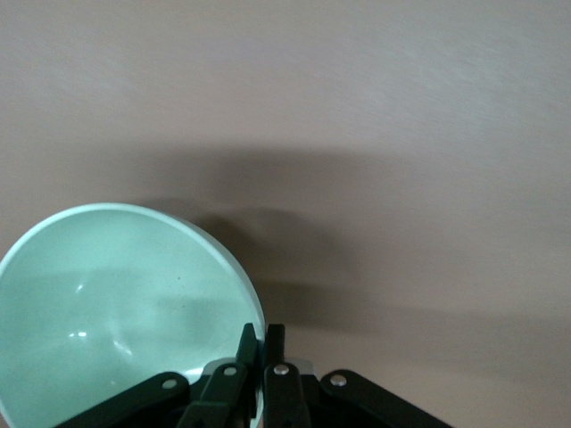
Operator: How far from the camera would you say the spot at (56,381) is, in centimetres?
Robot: 16.8 centimetres or so.
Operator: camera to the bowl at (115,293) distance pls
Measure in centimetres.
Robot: It's 18.4 centimetres away.
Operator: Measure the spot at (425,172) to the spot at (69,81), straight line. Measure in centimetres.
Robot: approx 20.7 centimetres
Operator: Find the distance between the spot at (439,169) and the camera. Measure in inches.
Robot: 7.0 inches or so.
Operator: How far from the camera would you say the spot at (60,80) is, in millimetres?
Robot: Its depth is about 199 millimetres.
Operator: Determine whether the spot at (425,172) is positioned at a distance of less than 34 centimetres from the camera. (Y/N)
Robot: Y
